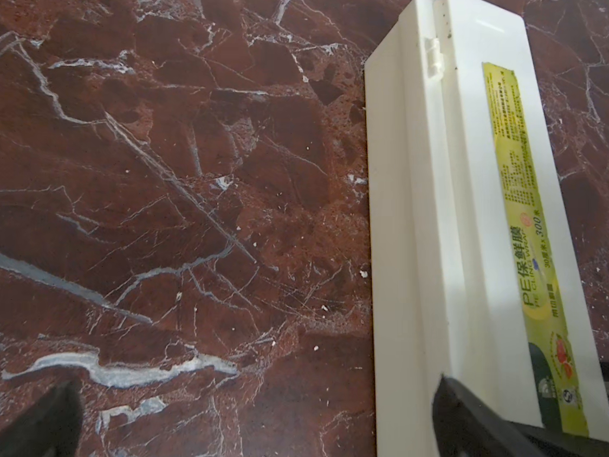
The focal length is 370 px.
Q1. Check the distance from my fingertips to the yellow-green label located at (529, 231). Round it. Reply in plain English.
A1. Close to 21 centimetres.

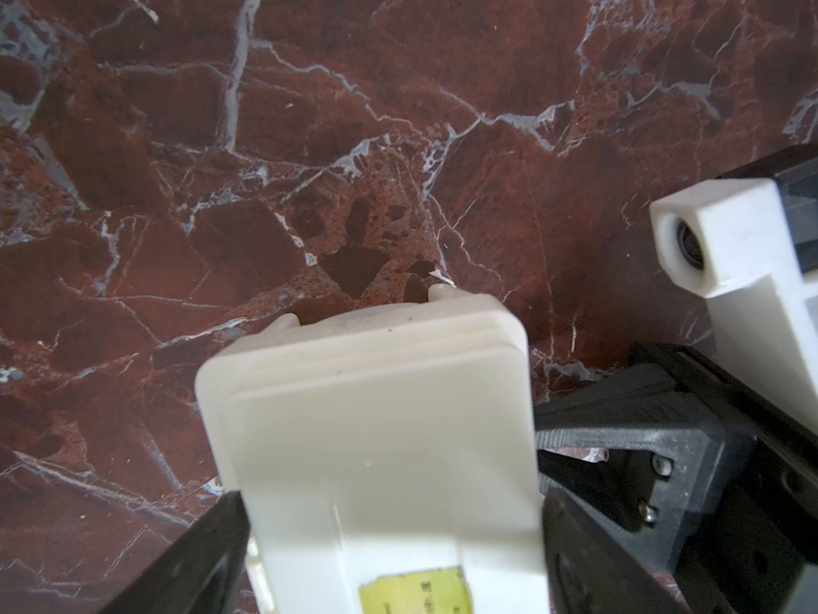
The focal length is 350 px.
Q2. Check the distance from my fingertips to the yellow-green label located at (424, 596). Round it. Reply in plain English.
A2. Close to 2 centimetres.

